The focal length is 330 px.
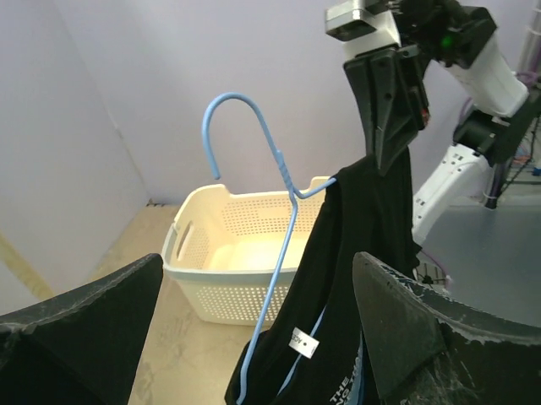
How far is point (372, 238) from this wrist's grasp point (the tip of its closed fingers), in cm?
24.1

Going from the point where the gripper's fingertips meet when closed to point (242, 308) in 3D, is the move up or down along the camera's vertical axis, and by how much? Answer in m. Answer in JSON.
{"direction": "down", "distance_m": 0.175}

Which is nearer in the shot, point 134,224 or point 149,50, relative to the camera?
point 149,50

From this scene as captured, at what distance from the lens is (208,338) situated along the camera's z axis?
0.683 m

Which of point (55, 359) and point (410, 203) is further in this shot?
point (410, 203)

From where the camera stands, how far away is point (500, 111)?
0.523m

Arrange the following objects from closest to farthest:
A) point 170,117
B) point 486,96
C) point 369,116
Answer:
point 369,116 < point 486,96 < point 170,117

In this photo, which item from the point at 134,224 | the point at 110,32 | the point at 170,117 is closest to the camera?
the point at 110,32

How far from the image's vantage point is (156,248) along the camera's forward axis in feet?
3.039

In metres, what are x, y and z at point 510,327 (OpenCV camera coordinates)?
(0.049, 0.025, 0.067)

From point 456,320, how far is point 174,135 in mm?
973

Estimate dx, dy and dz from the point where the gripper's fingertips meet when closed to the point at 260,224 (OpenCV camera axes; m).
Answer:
(-0.027, 0.022, 0.687)

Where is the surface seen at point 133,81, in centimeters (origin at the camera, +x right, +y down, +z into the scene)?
(-37.8, -33.2, 87.1)

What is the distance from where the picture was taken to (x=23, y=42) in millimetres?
712

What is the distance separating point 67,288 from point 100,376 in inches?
34.58

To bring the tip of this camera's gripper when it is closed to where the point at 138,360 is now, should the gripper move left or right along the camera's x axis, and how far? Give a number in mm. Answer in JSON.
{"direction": "left", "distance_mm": 43}

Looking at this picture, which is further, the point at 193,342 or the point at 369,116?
the point at 193,342

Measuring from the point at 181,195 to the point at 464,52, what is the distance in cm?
90.2

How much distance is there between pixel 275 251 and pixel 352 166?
1.789 feet

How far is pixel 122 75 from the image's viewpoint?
86.6 cm

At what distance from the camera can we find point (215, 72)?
816 mm

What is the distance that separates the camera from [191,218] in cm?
75.3

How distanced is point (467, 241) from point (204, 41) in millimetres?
785

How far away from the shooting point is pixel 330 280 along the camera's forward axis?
305 millimetres

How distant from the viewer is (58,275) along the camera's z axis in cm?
79.4

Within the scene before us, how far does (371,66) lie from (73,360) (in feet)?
1.148

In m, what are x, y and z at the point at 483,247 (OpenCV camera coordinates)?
(0.482, 0.098, 0.753)
